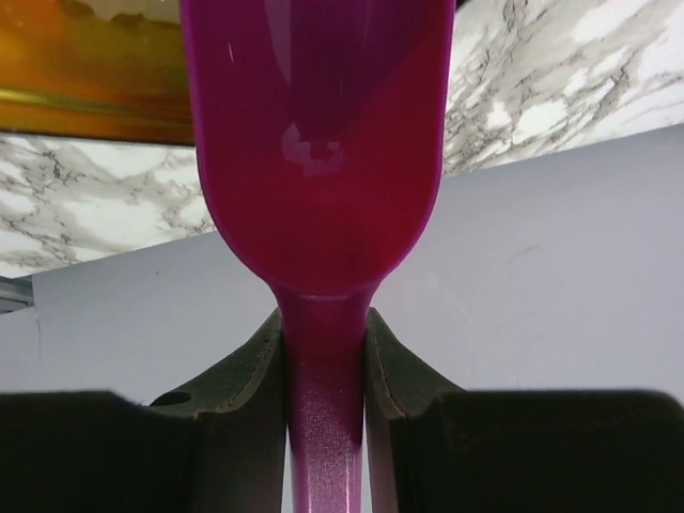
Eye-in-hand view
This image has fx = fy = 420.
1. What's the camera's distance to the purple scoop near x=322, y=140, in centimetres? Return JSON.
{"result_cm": 9.7}
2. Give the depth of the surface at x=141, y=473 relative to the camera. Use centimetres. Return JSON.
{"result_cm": 4.4}
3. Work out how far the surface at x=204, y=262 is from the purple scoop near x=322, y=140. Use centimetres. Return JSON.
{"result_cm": 33.2}
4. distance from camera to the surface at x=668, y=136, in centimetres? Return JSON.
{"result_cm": 44.1}
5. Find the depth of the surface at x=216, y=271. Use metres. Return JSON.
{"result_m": 0.400}
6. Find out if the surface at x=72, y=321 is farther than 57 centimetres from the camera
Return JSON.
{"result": false}
